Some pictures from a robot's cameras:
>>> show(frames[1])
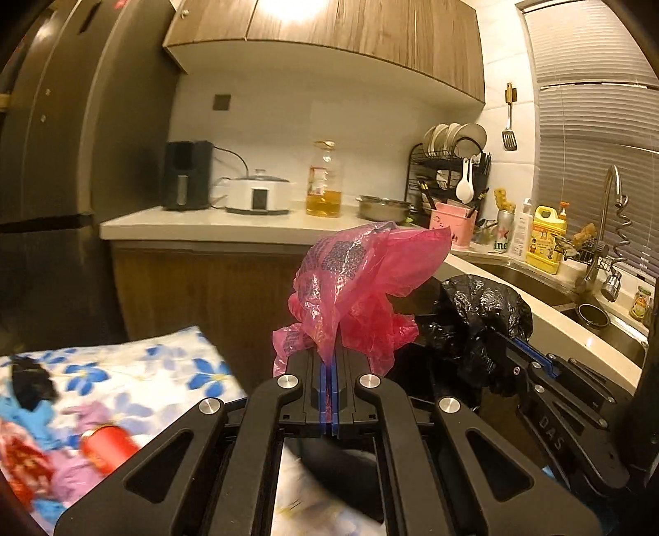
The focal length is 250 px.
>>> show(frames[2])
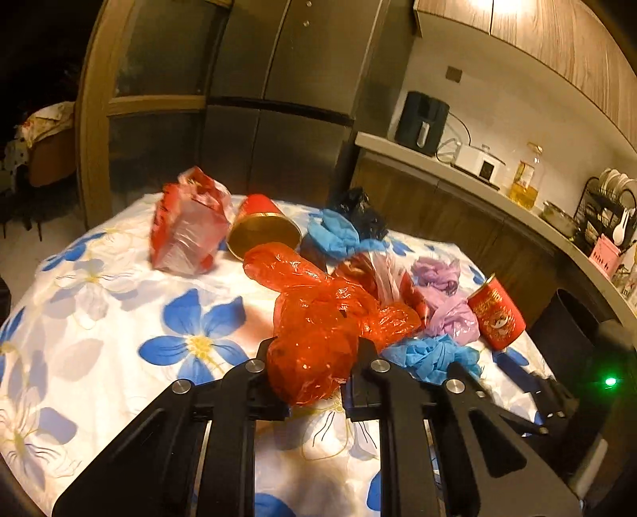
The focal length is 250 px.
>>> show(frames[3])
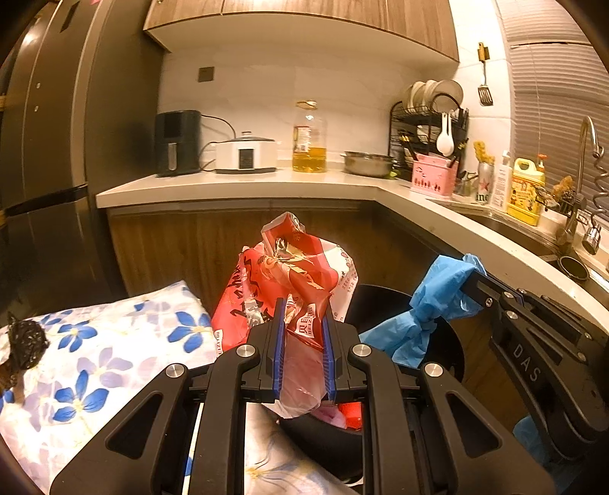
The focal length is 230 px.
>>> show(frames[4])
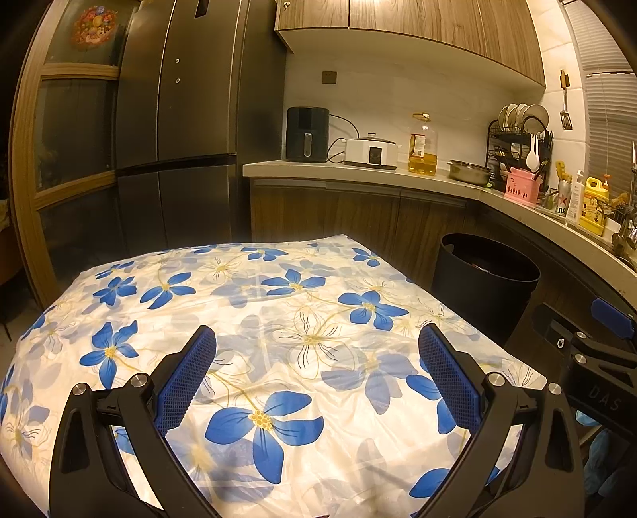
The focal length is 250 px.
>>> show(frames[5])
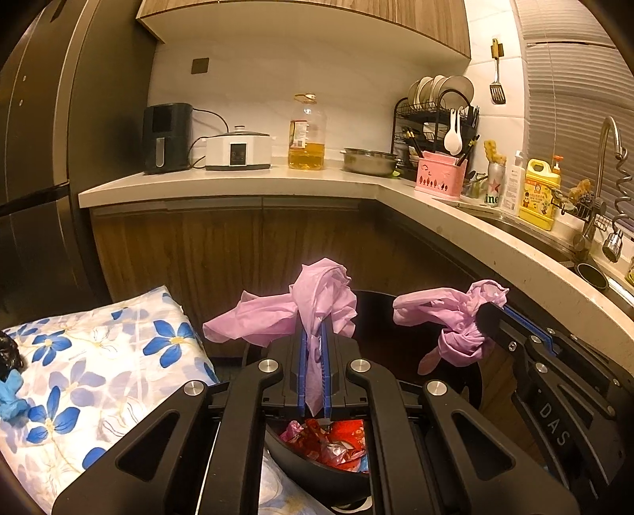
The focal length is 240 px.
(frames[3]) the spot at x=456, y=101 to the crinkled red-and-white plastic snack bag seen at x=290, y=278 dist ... 122.5 cm
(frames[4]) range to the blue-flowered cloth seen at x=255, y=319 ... 30.5 cm
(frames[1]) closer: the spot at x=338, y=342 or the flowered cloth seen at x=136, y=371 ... the spot at x=338, y=342
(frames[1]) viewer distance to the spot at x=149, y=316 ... 72.1 cm
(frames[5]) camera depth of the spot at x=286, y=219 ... 70.6 cm
